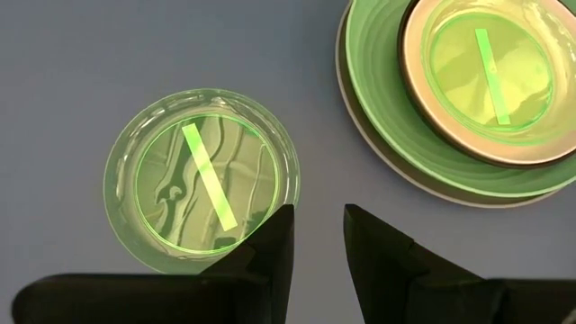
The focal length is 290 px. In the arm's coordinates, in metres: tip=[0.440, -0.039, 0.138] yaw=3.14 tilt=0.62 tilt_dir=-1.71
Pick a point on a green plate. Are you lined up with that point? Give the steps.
Green plate: pixel (202, 178)
Going straight down, the gripper lands at: (287, 232)
Error right in the image ≈ -0.073 m
Error up in the image ≈ 0.044 m
Image right, in the arm's axes = (cos(yaw), sin(yaw)) = (cos(3.14), sin(3.14)) = (-1.000, 0.002)
Image up, in the arm's axes = (-sin(yaw), cos(yaw)) = (-0.002, -1.000)
Move = error right · image right + error up · image up = -0.073 · (-1.000, 0.002) + 0.044 · (-0.002, -1.000) = (0.073, -0.044) m
Target = tip + move = (0.440, -0.039) + (0.073, -0.044) = (0.513, -0.083) m
Distance to move = √(0.073² + (-0.044)²) = 0.085 m
Lined up (within 0.02 m)? 0.085 ≥ 0.02, so no
